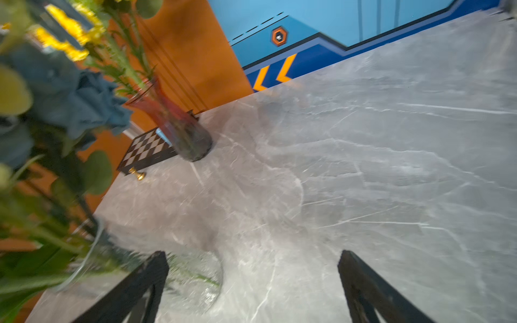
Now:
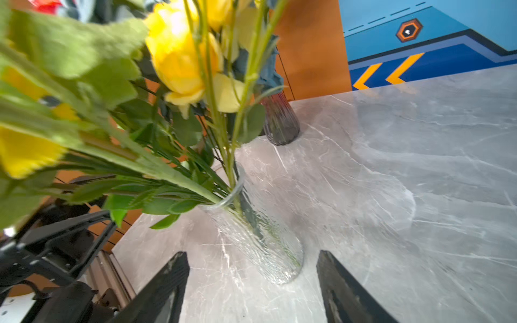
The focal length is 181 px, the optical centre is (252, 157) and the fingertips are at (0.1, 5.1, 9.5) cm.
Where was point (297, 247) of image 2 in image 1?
[215, 267]
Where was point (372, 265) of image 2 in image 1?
[277, 259]
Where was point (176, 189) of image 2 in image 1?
out of view
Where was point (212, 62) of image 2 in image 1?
out of view
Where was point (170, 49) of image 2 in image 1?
out of view
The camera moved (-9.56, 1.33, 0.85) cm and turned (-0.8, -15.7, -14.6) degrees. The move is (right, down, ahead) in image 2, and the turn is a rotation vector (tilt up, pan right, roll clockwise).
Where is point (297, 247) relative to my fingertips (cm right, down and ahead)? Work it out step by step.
Match in image 1: (215, 267)
Lens distortion: small
Without the rotation = (215, 267) rotated by (0.8, 15.7, 14.6) degrees = (240, 253)
Disparity in x = 240 − 297 = -57 px
Pixels from centre = 240 − 252 = -12 px
Depth = (focal length × move right − pixels from centre × move ahead) ÷ disparity = (181 × (-9.56) − (-12) × 0.85) ÷ (-57) = (-1730.36 − (-10.2)) ÷ (-57) = -1720.16 ÷ (-57) = 30.2 cm
Right of the camera ≈ 7.4 cm
Down from the camera ≈ 14.0 cm
Offset = (right, down, depth) − fingertips = (7.4, 14.0, 30.2) − (0.1, 5.1, 9.5) = (7.3, 8.9, 20.7) cm
Is that point where the fingertips would close? no
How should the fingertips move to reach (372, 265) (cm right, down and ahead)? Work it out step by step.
Match in image 1: (277, 259)
Lens distortion: small
Without the rotation = (277, 259) rotated by (0.8, 15.7, 14.6) degrees = (301, 271)
Disparity in x = 301 − 372 = -71 px
Pixels from centre = 301 − 252 = 49 px
Depth = (focal length × move right − pixels from centre × move ahead) ÷ disparity = (181 × (-9.56) − 49 × 0.85) ÷ (-71) = (-1730.36 − 41.65) ÷ (-71) = -1772.01 ÷ (-71) = 25.0 cm
Right of the camera ≈ 16.6 cm
Down from the camera ≈ 14.0 cm
Offset = (right, down, depth) − fingertips = (16.6, 14.0, 25.0) − (0.1, 5.1, 9.5) = (16.5, 8.9, 15.5) cm
Is that point where the fingertips would close? no
